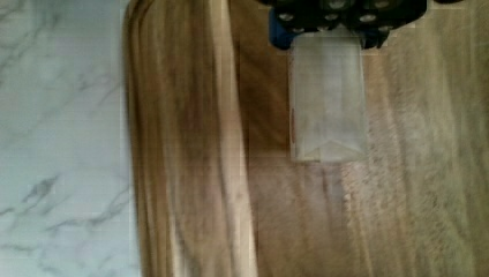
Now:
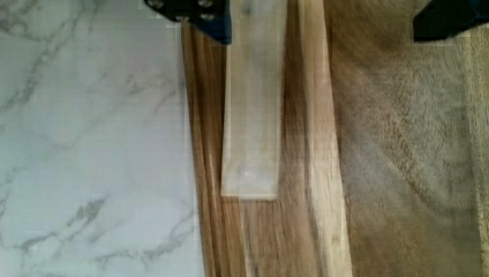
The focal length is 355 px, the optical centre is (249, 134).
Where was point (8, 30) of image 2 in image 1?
out of view
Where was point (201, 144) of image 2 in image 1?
[136, 127]
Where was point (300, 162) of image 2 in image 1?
[213, 137]
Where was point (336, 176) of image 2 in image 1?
[240, 147]
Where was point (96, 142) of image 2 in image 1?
[50, 130]
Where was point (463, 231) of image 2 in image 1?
[333, 186]
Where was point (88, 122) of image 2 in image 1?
[44, 114]
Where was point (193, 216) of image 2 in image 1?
[129, 188]
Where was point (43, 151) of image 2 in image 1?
[5, 139]
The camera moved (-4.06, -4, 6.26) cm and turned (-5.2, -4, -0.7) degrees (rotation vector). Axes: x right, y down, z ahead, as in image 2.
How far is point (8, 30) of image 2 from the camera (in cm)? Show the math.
Match in image 1: out of view, so can't triangulate
Estimated depth ≈ 26.8 cm
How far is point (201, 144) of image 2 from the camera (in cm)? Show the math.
Match in image 1: (136, 127)
Lens distortion: small
Without the rotation = (136, 127) rotated by (5.2, 4, 0.7) degrees = (162, 94)
Shift in y = 94 - 144 = -50 px
Pixels from centre = 94 - 134 = -40 px
Depth = (focal length · move down - pixels from centre · move ahead) / shift = (355 · (-4) - (-40) · 6.26) / (-50) = (-1420 - (-250.4)) / (-50) = -1169.6 / (-50) = 23.4 cm
